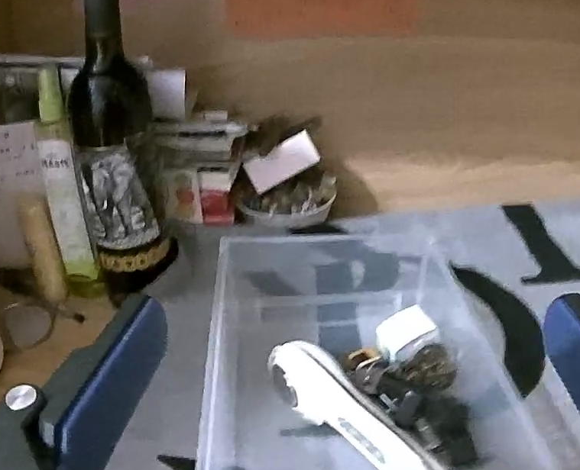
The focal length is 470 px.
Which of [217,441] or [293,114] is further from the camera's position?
[293,114]

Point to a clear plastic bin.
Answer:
[234, 361]

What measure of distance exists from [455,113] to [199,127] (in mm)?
297

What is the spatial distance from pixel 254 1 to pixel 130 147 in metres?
0.23

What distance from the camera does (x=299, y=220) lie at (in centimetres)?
46.1

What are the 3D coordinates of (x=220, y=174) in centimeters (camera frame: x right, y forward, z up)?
(-6.5, 43.3, 5.5)

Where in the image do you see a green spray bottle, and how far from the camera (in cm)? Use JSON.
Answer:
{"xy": [57, 191], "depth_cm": 37.1}

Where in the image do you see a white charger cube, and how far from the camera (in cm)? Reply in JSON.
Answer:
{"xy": [406, 330], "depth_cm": 31.8}

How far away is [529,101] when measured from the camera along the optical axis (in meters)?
0.50

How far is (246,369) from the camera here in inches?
13.25

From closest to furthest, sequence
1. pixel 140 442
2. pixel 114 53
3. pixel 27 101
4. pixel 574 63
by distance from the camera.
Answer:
pixel 140 442 < pixel 114 53 < pixel 27 101 < pixel 574 63

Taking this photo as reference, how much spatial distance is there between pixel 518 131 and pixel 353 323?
0.34 m

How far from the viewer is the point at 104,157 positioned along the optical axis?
1.070ft

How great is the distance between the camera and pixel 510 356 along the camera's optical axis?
0.33 m

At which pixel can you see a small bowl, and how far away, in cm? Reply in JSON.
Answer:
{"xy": [287, 204], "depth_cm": 46.3}

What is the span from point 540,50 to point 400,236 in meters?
0.33

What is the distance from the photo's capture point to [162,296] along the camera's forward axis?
385 mm

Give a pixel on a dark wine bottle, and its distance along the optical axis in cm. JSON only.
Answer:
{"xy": [112, 147], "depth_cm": 32.5}

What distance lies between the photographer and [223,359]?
0.27 metres

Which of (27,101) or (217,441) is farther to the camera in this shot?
(27,101)

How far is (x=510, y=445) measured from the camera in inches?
8.36

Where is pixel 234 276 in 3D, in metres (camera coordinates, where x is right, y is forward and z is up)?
(-0.043, 0.360, -0.032)
